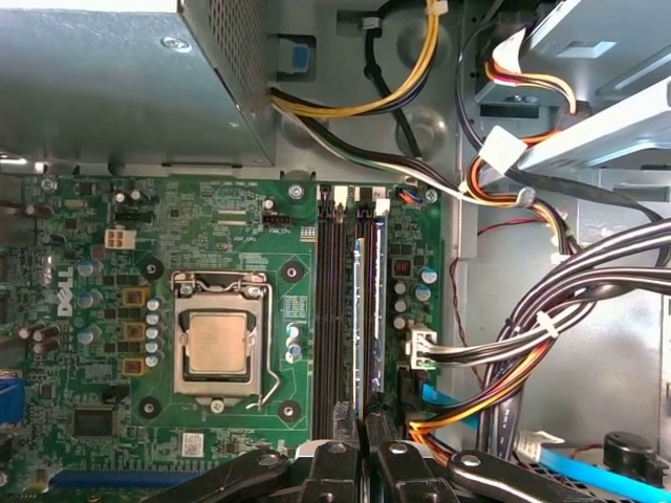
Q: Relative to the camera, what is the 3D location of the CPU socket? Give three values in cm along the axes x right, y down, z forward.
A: -5.9, 2.7, 22.0
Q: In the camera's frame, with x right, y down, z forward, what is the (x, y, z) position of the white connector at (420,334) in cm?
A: 4.3, 3.8, 20.5
